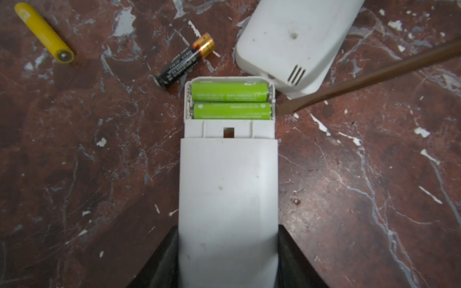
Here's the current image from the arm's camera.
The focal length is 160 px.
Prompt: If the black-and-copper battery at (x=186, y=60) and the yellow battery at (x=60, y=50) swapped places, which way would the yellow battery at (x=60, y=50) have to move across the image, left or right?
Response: right

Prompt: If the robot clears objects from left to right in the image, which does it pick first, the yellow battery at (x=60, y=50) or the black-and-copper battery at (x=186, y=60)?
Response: the yellow battery

